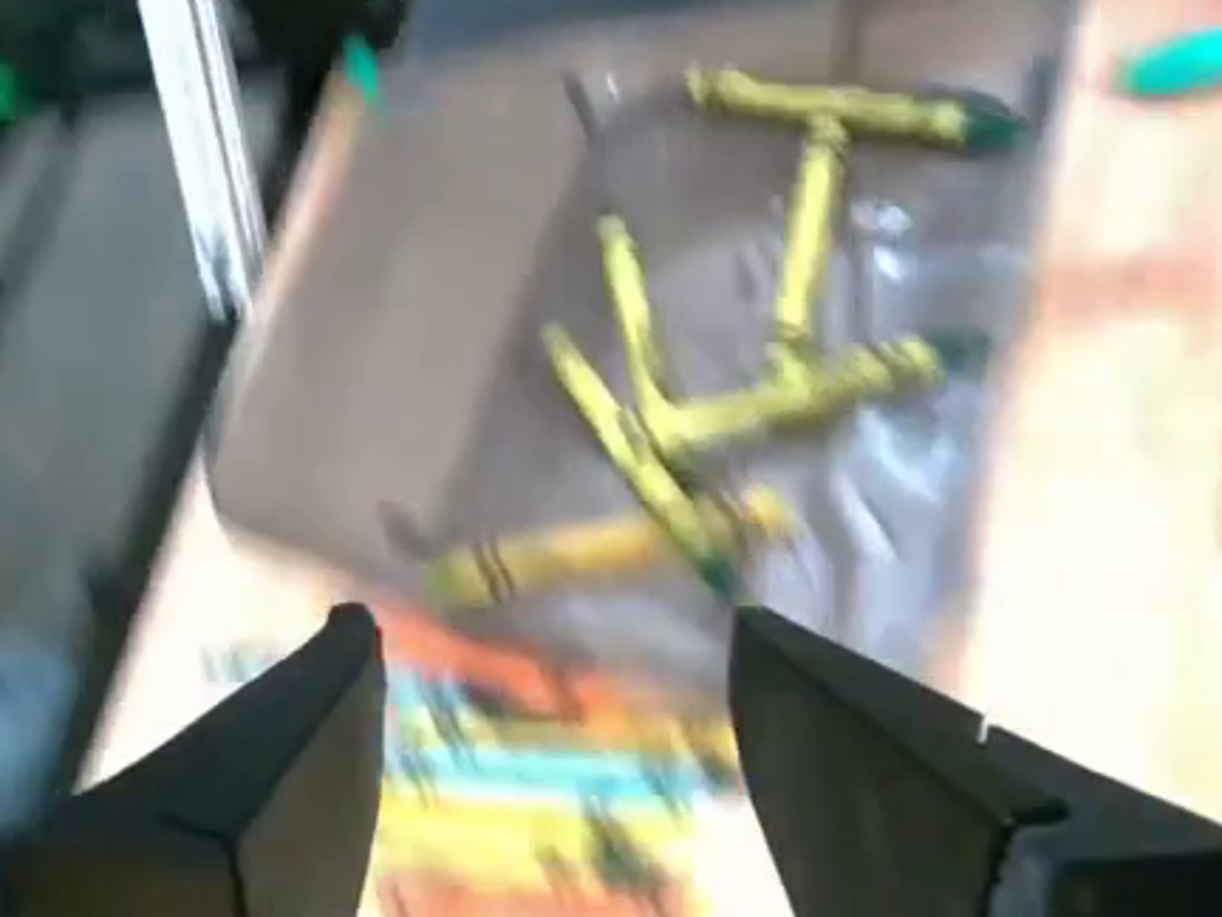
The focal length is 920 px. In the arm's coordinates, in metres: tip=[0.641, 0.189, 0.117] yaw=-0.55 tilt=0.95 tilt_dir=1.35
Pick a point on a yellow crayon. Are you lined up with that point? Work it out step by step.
Yellow crayon: at (960, 120)
Spot straight below the gripper: (741, 811)
Error right in the picture ≈ 0.082 m
Error up in the picture ≈ 0.166 m
Picture right, in the arm's axes = (cos(yaw), sin(yaw)) = (cos(-0.55), sin(-0.55)) = (0.853, -0.523)
Picture up, in the arm's axes = (-sin(yaw), cos(yaw)) = (0.523, 0.853)
Move = error right * picture right + error up * picture up = 0.082 * (0.853, -0.523) + 0.166 * (0.523, 0.853) = (0.157, 0.099) m
Goal = tip + move = (0.641, 0.189) + (0.157, 0.099) = (0.798, 0.288) m
Length of the move = sqrt(0.157^2 + 0.099^2) = 0.186 m
Lined up (within 0.02 m)? 0.186 >= 0.02, so no
